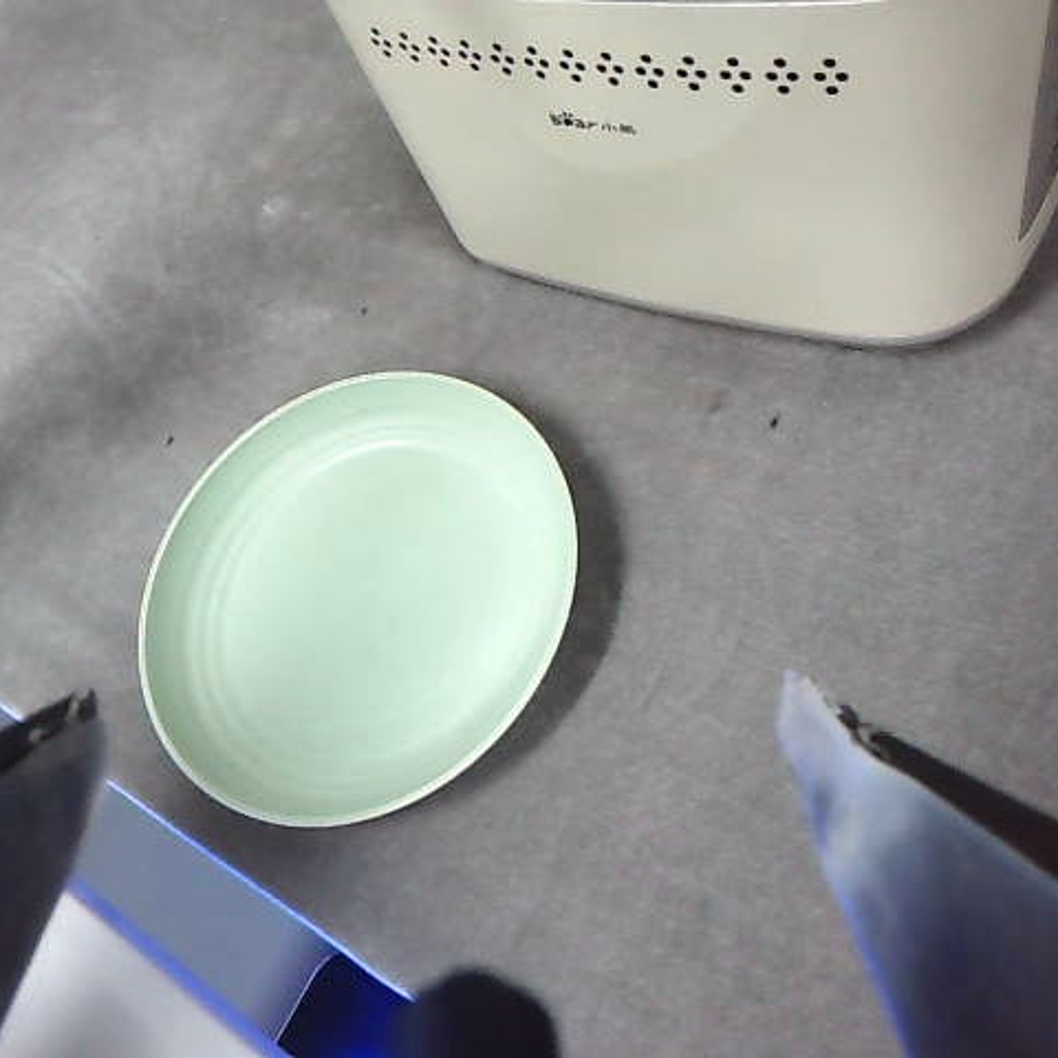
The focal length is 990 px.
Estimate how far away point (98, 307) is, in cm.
58.4
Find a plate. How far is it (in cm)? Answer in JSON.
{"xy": [362, 583], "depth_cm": 43.1}
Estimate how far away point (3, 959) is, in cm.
10.5
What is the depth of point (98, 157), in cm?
64.9
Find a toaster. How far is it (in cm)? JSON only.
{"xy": [843, 170], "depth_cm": 30.1}
